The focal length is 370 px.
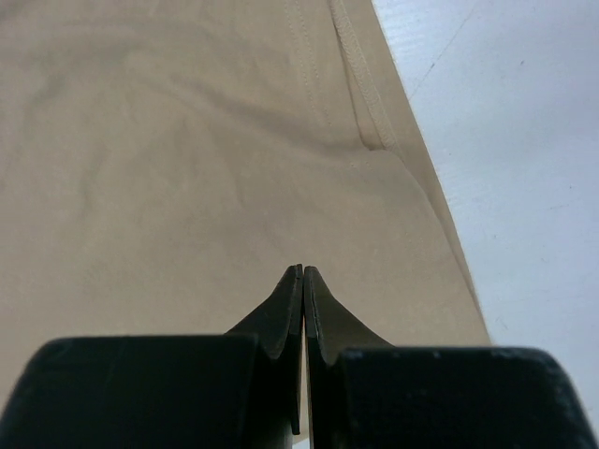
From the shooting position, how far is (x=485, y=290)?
24.5 cm

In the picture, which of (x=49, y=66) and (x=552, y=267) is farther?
(x=552, y=267)

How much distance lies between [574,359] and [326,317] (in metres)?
0.270

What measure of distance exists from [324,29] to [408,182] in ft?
0.315

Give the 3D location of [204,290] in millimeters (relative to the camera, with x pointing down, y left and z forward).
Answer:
(39, 67, 242)

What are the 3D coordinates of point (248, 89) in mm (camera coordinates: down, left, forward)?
(-76, 32, 199)

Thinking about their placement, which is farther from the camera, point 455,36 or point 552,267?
point 552,267

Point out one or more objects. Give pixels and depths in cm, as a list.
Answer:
- cloth (187,140): 20.8 cm

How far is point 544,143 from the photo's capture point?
0.693 feet

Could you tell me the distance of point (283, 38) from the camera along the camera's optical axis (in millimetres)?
191

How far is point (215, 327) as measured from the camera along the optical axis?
25.2cm

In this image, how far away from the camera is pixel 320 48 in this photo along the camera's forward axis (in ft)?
0.631

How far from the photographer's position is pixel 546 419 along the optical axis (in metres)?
0.030

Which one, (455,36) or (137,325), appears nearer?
(455,36)

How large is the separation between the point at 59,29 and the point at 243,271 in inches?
6.46

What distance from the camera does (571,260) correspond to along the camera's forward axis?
0.781 feet

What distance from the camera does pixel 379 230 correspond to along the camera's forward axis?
0.229 meters

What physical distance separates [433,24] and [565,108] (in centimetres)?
9.0
